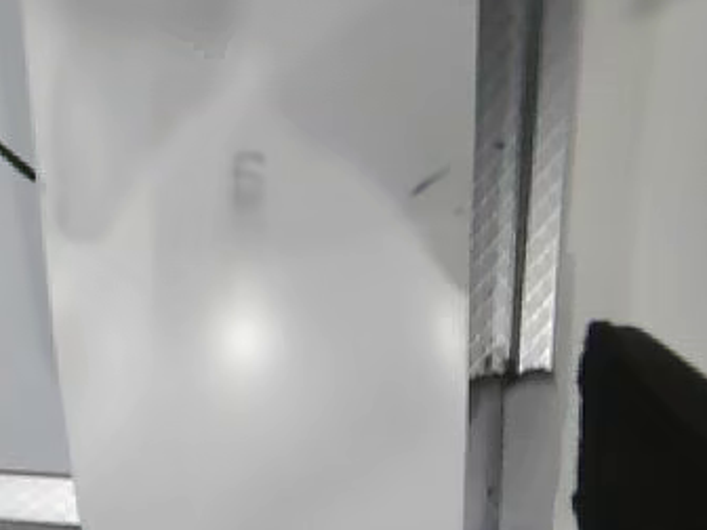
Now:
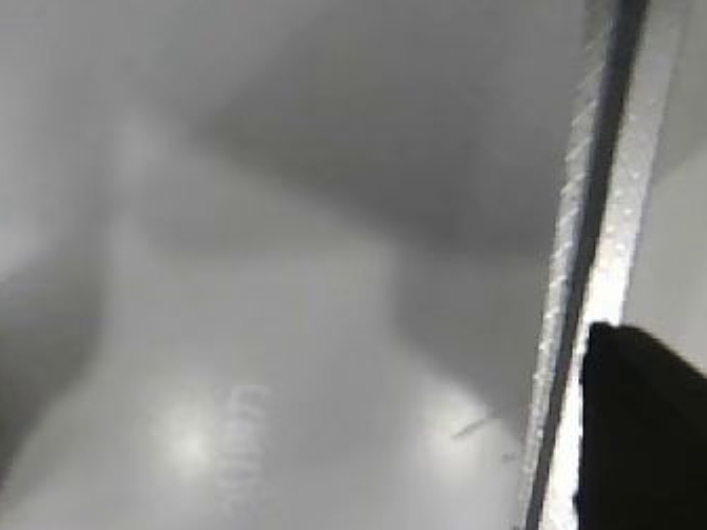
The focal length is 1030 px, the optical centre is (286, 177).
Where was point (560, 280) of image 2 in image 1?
[519, 110]
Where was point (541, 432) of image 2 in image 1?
[515, 250]
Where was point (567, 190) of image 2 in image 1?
[517, 29]
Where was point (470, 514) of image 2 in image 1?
[432, 261]
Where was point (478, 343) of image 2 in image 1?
[425, 105]
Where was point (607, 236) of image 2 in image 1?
[554, 68]
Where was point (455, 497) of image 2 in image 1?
[418, 246]
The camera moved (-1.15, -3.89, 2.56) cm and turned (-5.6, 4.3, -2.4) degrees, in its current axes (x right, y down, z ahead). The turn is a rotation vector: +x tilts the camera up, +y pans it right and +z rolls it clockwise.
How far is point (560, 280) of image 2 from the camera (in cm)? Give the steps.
Same point in image 1: (519, 110)
Lens distortion: small
Without the rotation = (519, 110) rotated by (5.6, -4.3, 2.4) degrees = (446, 18)
Parallax in y = 18 - 280 = -262 px
Pixels from centre = 18 - 177 = -159 px
Depth = (focal length * move down - pixels from centre * move ahead) / parallax = (1030 * (-3.89) - (-159) * 2.56) / (-262) = (-4006.7 - (-407.04)) / (-262) = -3599.66 / (-262) = 13.7 cm
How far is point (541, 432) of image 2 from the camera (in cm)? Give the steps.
Same point in image 1: (515, 250)
Lens distortion: small
Without the rotation = (515, 250) rotated by (5.6, -4.3, 2.4) degrees = (433, 157)
Parallax in y = 157 - 432 = -275 px
Pixels from centre = 157 - 177 = -20 px
Depth = (focal length * move down - pixels from centre * move ahead) / parallax = (1030 * (-3.89) - (-20) * 2.56) / (-275) = (-4006.7 - (-51.2)) / (-275) = -3955.5 / (-275) = 14.4 cm
